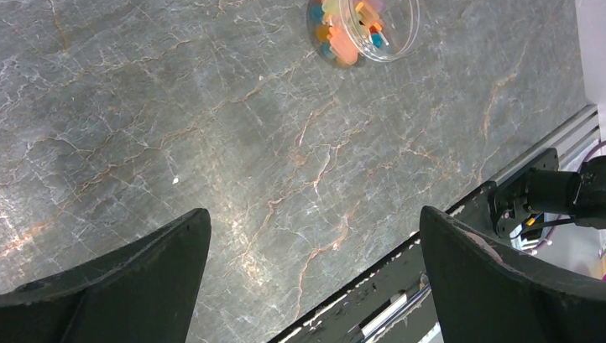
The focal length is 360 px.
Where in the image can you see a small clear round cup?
[401, 9]

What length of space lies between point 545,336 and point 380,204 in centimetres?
31.5

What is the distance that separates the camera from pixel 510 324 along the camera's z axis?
77 mm

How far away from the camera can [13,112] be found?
0.708 feet

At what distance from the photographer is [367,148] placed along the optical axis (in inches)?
14.29

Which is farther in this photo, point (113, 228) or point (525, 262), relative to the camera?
point (113, 228)

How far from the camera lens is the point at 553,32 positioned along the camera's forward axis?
0.569m

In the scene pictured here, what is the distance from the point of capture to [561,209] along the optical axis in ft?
1.565

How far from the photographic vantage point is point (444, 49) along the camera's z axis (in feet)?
1.380

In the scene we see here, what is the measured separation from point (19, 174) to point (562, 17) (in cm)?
75.1

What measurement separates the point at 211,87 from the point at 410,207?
25.0cm

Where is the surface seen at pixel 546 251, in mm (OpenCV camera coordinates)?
(396, 130, 570)

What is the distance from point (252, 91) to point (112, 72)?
0.100m

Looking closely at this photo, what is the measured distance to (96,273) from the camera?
0.084m

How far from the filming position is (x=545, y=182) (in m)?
0.492

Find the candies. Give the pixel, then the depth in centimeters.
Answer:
(342,30), 30.8 centimeters

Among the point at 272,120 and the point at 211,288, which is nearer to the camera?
the point at 211,288

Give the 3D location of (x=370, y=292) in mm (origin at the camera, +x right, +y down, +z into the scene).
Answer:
(70, 126, 375)

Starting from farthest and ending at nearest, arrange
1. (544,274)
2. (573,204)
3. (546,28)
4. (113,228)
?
(546,28), (573,204), (113,228), (544,274)
